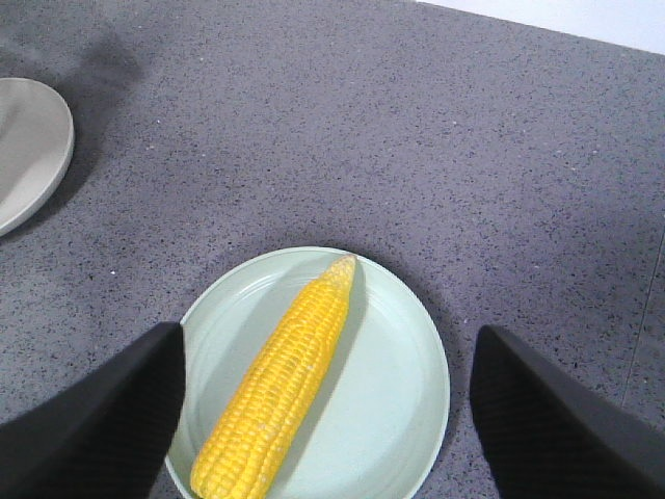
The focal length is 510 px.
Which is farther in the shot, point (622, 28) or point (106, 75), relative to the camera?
point (106, 75)

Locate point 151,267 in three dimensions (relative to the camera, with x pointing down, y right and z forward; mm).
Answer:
(29, -152, 435)

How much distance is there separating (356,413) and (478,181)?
217 millimetres

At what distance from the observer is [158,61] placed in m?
0.56

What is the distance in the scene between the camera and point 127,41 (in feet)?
1.90

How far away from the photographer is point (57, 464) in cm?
6.6

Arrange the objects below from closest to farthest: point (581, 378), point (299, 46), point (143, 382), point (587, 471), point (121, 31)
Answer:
1. point (587, 471)
2. point (143, 382)
3. point (581, 378)
4. point (299, 46)
5. point (121, 31)

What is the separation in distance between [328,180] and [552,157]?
0.19 metres

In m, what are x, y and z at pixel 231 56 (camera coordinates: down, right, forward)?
(-0.187, -0.107, 0.549)

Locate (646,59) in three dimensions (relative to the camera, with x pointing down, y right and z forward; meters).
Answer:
(-0.160, 0.291, 0.482)

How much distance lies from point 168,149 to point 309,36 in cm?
19.1

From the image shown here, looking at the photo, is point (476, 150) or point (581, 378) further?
point (476, 150)

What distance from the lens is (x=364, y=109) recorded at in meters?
0.49

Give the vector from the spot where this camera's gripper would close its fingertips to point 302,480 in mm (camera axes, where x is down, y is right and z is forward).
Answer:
(131, -19, 216)

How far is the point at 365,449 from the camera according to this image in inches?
13.47

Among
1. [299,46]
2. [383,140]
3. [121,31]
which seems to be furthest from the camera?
[121,31]

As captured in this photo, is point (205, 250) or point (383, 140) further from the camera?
point (383, 140)

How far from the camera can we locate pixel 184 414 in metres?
0.36

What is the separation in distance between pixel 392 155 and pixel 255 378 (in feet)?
0.77

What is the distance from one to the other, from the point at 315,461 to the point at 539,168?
0.963 ft

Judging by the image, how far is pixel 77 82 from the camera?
55.6cm

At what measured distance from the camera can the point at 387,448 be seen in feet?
1.11

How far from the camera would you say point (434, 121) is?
477mm

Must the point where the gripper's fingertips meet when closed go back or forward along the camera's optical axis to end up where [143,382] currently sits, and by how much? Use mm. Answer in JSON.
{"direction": "back", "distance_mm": 25}

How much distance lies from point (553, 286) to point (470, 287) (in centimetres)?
6.0

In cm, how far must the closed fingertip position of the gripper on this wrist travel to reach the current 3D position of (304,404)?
22.7

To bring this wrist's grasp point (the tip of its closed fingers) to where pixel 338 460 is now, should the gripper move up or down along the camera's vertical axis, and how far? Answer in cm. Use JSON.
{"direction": "down", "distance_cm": 11.9}
